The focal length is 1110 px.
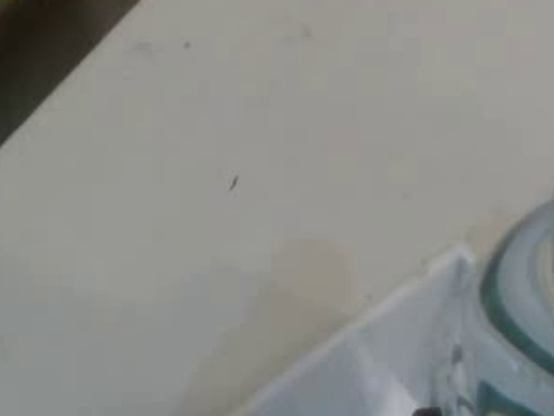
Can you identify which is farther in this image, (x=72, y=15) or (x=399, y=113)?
(x=72, y=15)

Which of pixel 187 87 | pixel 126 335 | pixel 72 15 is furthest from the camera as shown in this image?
pixel 72 15

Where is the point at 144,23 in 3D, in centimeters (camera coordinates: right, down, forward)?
(-5.6, -7.9, 49.4)

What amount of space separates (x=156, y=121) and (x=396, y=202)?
106 millimetres

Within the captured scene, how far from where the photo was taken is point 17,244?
0.433 metres

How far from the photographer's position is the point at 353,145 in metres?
0.440

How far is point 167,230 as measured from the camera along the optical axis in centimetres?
42.9

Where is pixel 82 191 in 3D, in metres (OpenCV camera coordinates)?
(-0.075, -0.006, 0.445)

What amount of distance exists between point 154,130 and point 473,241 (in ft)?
0.453

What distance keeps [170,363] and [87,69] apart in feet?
0.487

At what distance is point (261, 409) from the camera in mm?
294

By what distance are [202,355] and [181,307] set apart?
0.022 metres

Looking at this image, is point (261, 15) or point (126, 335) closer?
point (126, 335)

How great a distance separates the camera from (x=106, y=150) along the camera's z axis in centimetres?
45.5

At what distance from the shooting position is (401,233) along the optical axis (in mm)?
413

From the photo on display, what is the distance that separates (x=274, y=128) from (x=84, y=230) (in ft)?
0.275

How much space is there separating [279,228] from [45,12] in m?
0.321

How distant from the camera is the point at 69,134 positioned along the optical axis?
0.462m

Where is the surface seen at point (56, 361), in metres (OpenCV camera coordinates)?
(-0.077, 0.054, 0.402)

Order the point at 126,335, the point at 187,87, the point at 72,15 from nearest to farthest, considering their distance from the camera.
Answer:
the point at 126,335
the point at 187,87
the point at 72,15

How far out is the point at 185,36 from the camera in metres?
0.486

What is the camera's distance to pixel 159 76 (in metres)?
0.475
